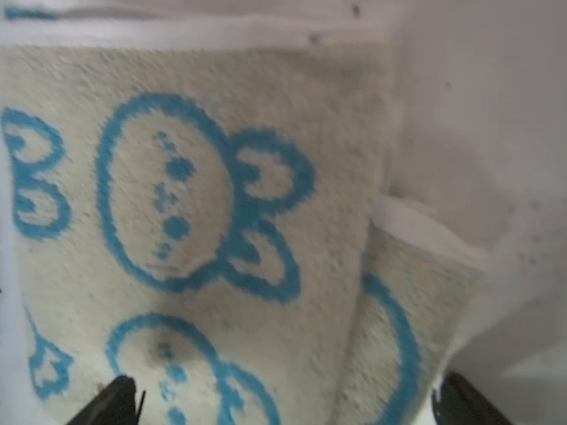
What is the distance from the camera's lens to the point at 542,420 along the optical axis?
0.091 meters

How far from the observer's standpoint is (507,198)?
0.080 m

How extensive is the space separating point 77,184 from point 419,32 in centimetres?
10.0

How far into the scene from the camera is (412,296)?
0.311 ft

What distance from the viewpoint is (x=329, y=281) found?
91mm

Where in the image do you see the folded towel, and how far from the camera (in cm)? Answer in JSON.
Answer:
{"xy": [198, 212], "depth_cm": 9.4}

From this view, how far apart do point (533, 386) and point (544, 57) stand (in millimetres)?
75

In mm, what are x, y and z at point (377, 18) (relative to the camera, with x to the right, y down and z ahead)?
(22, -43, 79)

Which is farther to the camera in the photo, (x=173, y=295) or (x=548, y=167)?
(x=173, y=295)

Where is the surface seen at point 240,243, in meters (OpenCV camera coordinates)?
(-0.012, 0.008, 0.094)

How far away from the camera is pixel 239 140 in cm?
8.6

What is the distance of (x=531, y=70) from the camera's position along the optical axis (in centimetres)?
7.1

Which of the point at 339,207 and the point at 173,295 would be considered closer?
the point at 339,207

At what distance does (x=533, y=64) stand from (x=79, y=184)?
11.9 cm

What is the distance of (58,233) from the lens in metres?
0.111

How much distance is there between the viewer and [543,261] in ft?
0.265
